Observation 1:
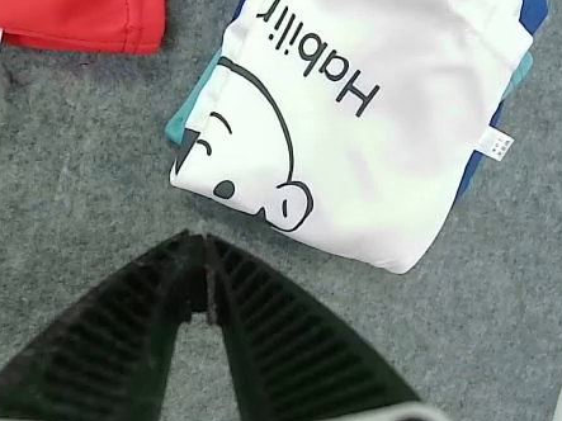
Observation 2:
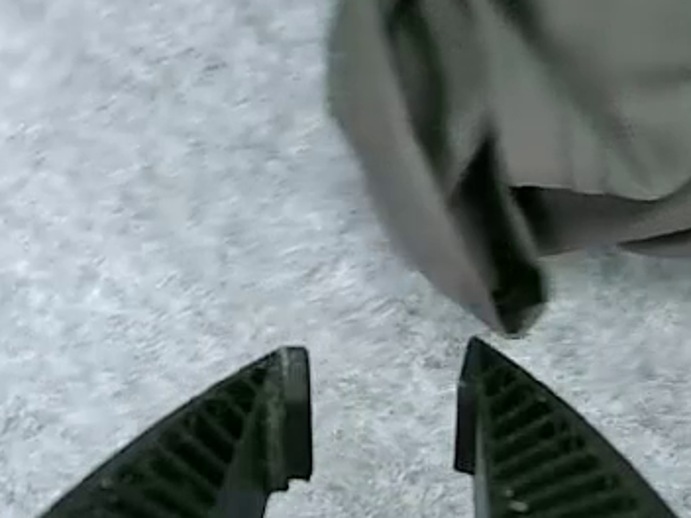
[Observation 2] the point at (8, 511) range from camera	25.2 cm.
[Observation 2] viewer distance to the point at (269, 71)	21.1 cm.
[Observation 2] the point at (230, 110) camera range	21.4 cm.
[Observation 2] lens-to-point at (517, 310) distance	18.1 cm.
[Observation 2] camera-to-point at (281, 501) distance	24.7 cm.
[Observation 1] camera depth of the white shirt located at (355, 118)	28.8 cm.
